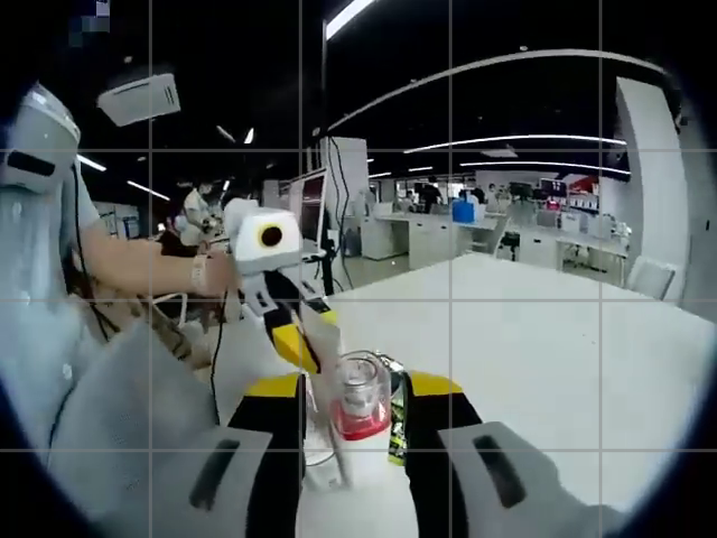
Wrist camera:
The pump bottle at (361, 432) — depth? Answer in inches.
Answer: 5.1
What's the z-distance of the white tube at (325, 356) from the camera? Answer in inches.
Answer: 6.5
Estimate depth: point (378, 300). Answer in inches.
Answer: 25.2
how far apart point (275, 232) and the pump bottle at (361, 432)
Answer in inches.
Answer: 7.5
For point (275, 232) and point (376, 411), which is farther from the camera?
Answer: point (275, 232)
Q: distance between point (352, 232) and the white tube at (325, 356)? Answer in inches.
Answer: 159.4
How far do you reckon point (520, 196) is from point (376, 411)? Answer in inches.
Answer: 204.7
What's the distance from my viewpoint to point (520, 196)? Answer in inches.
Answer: 149.7
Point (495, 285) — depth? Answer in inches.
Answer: 26.6
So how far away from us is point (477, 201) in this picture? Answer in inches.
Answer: 110.0
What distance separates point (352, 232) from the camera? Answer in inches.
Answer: 163.3
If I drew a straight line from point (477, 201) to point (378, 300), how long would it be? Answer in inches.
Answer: 112.5
